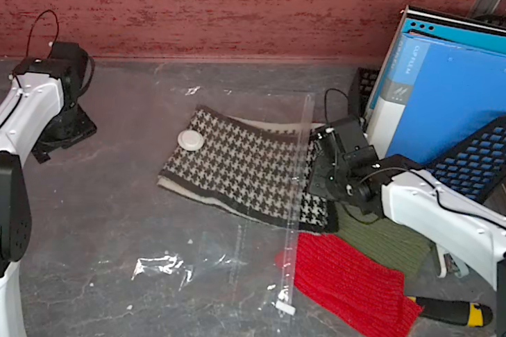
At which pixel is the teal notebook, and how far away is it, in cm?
(441, 24), 87.9 cm
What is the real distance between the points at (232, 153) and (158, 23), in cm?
36.1
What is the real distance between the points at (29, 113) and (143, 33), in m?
0.61
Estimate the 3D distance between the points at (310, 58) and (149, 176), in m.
0.52
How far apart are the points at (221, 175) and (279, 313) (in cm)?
28.1
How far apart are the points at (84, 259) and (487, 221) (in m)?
0.65
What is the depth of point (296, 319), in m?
0.85
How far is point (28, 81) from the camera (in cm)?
68.0
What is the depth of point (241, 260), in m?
0.90
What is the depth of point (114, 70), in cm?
121.2
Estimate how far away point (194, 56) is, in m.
1.26
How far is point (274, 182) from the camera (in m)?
0.98
